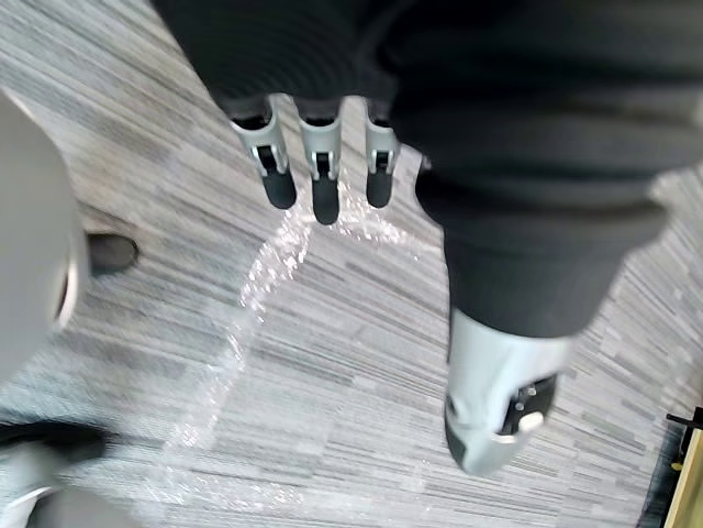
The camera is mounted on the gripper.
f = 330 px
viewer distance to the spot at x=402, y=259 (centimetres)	67.1
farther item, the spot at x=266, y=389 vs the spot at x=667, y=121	spot at x=266, y=389
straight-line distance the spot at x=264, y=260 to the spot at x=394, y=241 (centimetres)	25.6
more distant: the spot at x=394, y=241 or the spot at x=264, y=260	spot at x=394, y=241
